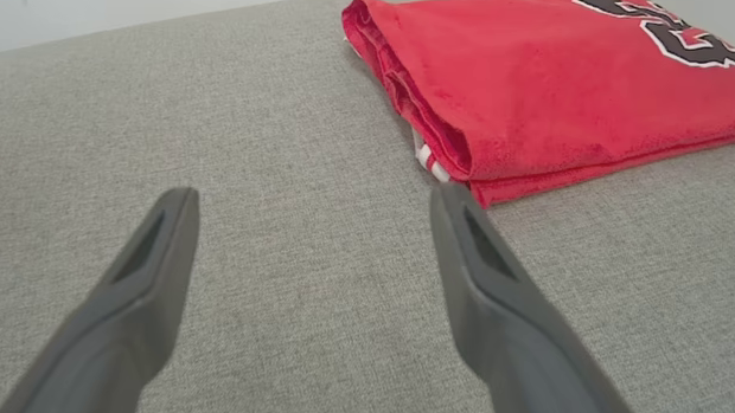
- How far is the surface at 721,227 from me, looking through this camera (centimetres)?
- 24.3 cm
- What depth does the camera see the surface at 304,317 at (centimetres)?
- 21.3 cm
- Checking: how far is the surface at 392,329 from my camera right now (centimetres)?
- 21.0 cm
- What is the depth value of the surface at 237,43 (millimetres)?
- 395 mm
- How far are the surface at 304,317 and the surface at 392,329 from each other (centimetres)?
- 3.3 cm
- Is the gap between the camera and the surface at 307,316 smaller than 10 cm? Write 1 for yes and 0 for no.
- 0
